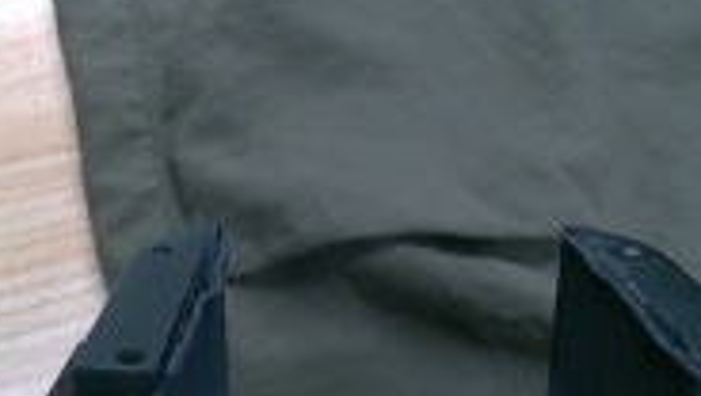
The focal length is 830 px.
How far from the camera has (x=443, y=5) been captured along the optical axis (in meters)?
0.179

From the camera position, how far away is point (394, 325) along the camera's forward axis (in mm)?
135

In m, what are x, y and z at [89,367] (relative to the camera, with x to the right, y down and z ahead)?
(-0.022, 0.014, 0.069)

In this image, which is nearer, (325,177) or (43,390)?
(43,390)

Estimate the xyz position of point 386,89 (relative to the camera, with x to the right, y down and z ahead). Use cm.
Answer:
(0.7, -2.1, 16.2)

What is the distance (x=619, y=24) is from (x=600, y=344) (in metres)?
0.117

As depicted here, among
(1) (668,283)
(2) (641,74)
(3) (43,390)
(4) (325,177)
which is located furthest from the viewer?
(2) (641,74)

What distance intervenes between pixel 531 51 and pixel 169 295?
0.380 ft

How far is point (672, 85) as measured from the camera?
17.8 cm

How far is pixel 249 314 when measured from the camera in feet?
0.431

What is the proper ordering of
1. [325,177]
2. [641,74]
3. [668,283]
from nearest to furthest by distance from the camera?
[668,283] → [325,177] → [641,74]

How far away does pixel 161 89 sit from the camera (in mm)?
152

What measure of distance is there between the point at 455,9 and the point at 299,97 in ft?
0.143

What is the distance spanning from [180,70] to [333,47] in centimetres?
3.1

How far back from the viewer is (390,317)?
5.34 inches

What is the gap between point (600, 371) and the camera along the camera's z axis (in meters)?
0.085

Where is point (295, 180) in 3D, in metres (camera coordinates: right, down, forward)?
(-0.010, -0.003, 0.146)

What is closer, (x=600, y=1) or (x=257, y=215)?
(x=257, y=215)

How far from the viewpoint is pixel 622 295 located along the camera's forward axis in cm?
8.2

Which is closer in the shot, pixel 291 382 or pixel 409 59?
pixel 291 382

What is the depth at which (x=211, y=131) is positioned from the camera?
14.8cm

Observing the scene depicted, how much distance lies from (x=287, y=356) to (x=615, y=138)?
81 mm

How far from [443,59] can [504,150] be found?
25 millimetres
